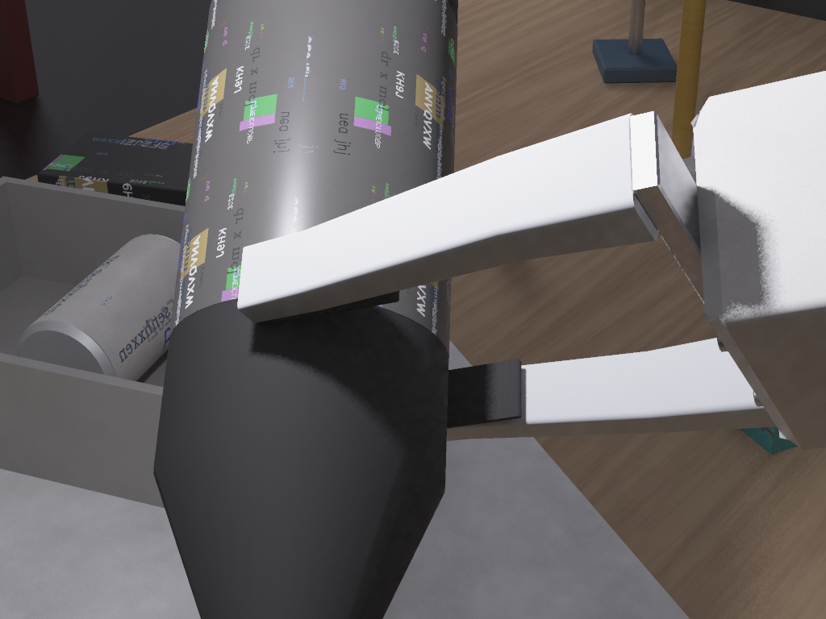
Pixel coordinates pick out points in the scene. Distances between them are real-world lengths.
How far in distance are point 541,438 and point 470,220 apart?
20.81 inches

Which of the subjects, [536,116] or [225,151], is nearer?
[225,151]

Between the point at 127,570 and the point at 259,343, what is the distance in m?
0.413

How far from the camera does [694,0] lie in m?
1.056

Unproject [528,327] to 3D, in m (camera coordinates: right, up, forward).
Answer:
(0.076, -0.012, 0.929)

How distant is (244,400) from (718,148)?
12.6 centimetres

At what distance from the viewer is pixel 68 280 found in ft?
3.207

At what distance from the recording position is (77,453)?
2.535 ft

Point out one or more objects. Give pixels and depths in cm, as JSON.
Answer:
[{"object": "can", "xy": [112, 313], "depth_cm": 82.4}]

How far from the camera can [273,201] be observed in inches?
14.36

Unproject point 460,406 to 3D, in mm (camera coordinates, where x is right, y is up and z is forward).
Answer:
(13, -28, 404)

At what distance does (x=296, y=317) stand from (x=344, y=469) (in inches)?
1.51

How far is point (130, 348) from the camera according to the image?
2.706ft

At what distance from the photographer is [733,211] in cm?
30.2

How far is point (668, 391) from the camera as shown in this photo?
0.388 meters

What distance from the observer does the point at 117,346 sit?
2.675 feet

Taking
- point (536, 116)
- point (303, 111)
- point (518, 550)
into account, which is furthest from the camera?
point (536, 116)

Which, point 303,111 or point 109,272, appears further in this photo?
point 109,272
